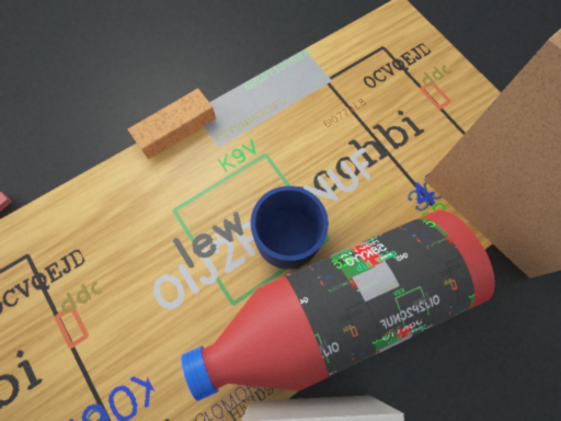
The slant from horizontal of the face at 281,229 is 0 deg.
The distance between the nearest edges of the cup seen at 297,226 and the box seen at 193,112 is 97 mm.
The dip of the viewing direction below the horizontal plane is 71 deg.
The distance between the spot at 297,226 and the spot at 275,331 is 108 mm.
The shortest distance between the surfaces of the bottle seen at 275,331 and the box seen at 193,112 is 148 mm.
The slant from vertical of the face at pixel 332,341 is 64 deg.
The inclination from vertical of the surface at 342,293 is 78 deg.
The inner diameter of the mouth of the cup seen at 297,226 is 48 mm.
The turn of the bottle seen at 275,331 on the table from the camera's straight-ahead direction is 65 deg.
